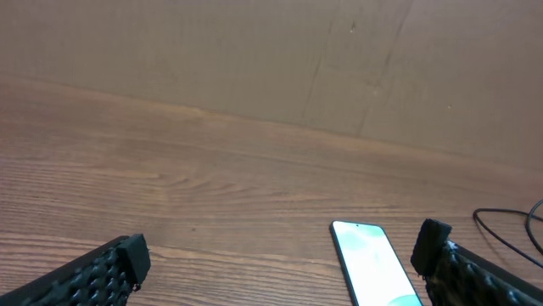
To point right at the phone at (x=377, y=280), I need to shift 11.6 cm to the right and 18.4 cm down.
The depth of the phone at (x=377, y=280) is 29.9 cm.
